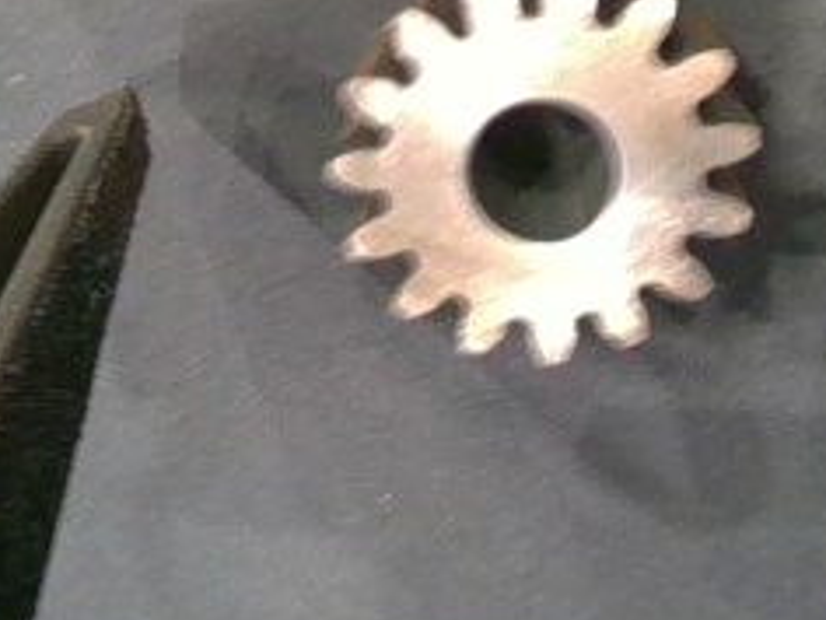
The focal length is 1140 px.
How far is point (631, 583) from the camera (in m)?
0.16
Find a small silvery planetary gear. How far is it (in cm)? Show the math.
Pixel: (544, 159)
Edge pixels: (382, 198), (743, 112)
Size in pixels = sqrt((743 - 382)**2 + (198 - 112)**2) = 371 px
Physical size ~ 3.8 cm
Distance from the camera = focal length * physical size / size in pixels = 1140 * 3.8 / 371 = 11.7 cm
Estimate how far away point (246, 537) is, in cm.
16.1
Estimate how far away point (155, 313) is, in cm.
15.0
